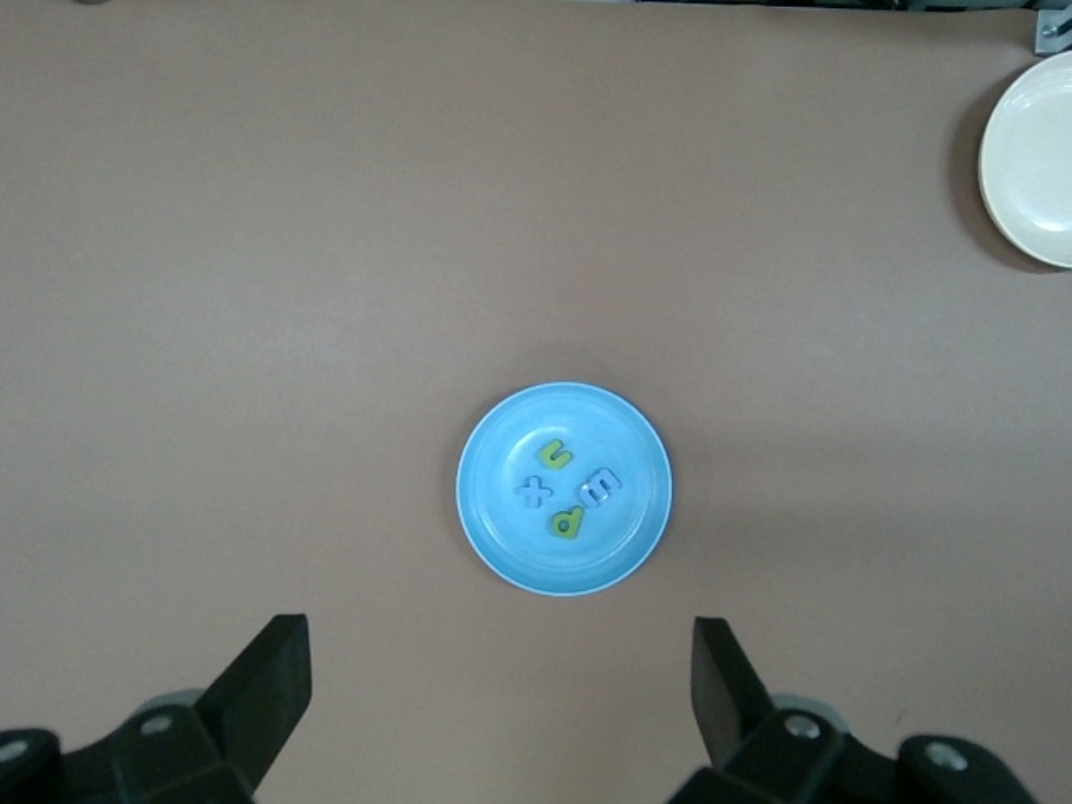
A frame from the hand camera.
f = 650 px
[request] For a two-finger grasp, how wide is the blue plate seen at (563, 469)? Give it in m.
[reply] 0.198 m
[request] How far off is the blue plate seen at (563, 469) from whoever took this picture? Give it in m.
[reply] 0.619 m
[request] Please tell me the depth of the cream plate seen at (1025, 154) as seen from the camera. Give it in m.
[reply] 0.602 m
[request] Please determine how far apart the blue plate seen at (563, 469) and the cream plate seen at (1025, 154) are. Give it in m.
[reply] 0.524 m
